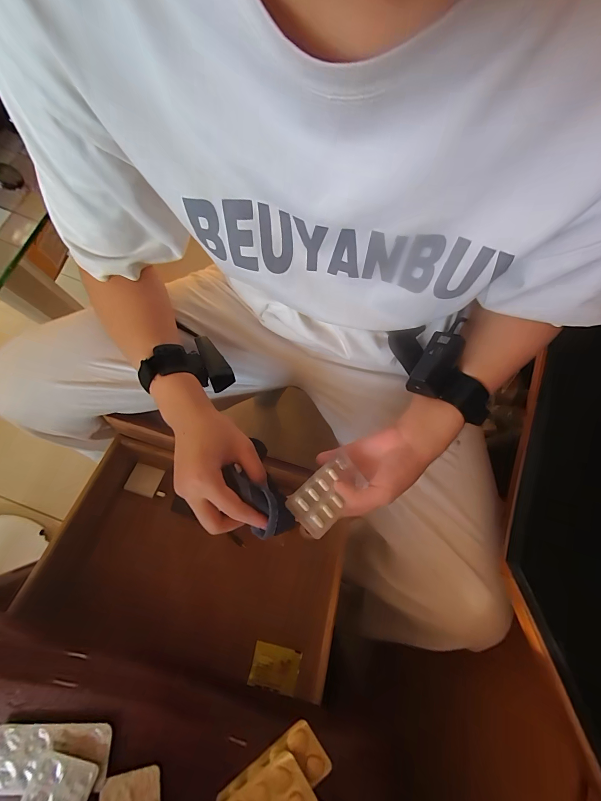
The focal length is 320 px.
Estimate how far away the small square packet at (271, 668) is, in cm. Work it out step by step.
Edges: (251, 663), (298, 675)
True size ~ 7.2 cm
Size in pixels = sqrt((298 - 251)**2 + (675 - 663)**2) = 49 px
Distance = focal length * true size / size in pixels = 320 * 7.2 / 49 = 47.0 cm
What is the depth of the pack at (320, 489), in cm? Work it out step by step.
Edges: (355, 468), (299, 524)
True size ~ 8.2 cm
Size in pixels = sqrt((355 - 299)**2 + (524 - 468)**2) = 79 px
Distance = focal length * true size / size in pixels = 320 * 8.2 / 79 = 33.2 cm
